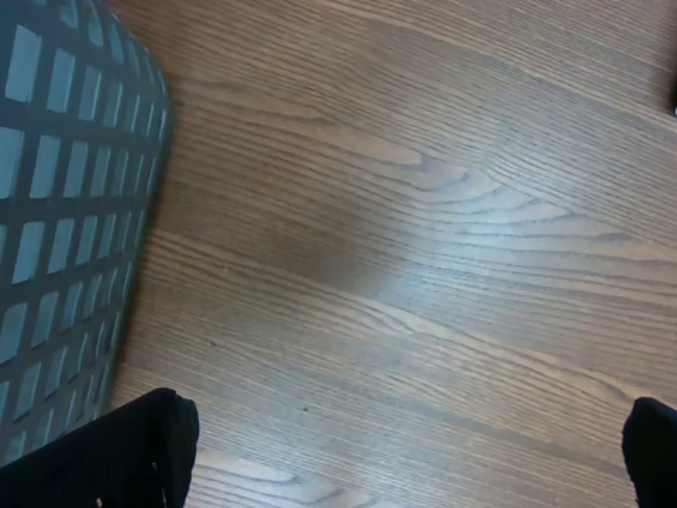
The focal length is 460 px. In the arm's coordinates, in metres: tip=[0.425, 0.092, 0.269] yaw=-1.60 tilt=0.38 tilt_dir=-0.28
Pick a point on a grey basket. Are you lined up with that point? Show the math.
Grey basket: pixel (62, 107)
Spot straight below the gripper: (370, 266)
Error right in the picture ~ -0.131 m
Error up in the picture ~ 0.085 m
Picture right, in the arm's axes = (cos(yaw), sin(yaw)) = (cos(-1.60), sin(-1.60)) = (-0.029, -1.000)
Picture up, in the arm's axes = (-sin(yaw), cos(yaw)) = (1.000, -0.029)
Move = error right * picture right + error up * picture up = -0.131 * (-0.029, -1.000) + 0.085 * (1.000, -0.029) = (0.089, 0.129) m
Goal = tip + move = (0.425, 0.092) + (0.089, 0.129) = (0.514, 0.221) m
Length of the move = sqrt(0.089**2 + 0.129**2) = 0.157 m
Lined up (within 0.02 m)? 0.157 >= 0.02, so no
